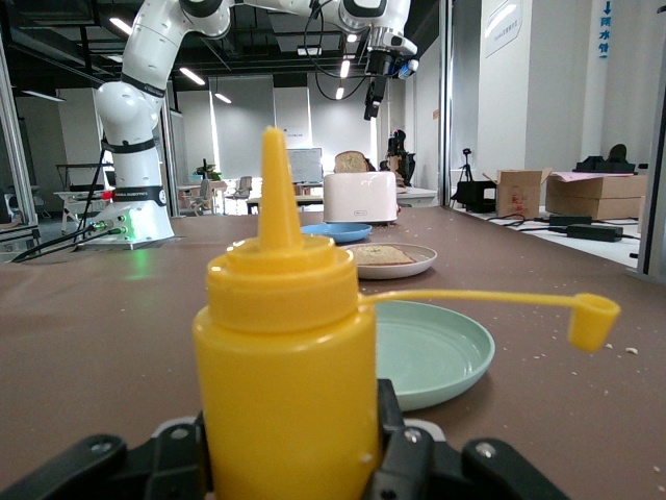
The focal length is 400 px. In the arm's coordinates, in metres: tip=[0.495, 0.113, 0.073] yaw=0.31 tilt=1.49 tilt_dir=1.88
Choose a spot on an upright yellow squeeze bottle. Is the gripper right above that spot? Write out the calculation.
Upright yellow squeeze bottle: at (287, 344)
Going straight down, the gripper lands: below the picture
Gap right in the picture ≈ 0.002 m
Gap up in the picture ≈ -0.067 m (measured parallel to the ground, though from here the point appears above the landing spot)
Picture right, in the arm's axes = (cos(yaw), sin(yaw)) = (cos(0.31), sin(0.31)) = (0.952, 0.305)
Picture up, in the arm's axes = (-sin(yaw), cos(yaw)) = (-0.305, 0.952)
Move = gap right × picture right + gap up × picture up = 0.002 × (0.952, 0.305) + (-0.067) × (-0.305, 0.952) = (0.022, -0.063) m
Target = tip + move = (0.495, 0.113) + (0.022, -0.063) = (0.517, 0.050) m
Distance to move = √(0.022² + (-0.063)²) = 0.067 m
Lined up (within 0.02 m)? 0.067 ≥ 0.02, so no
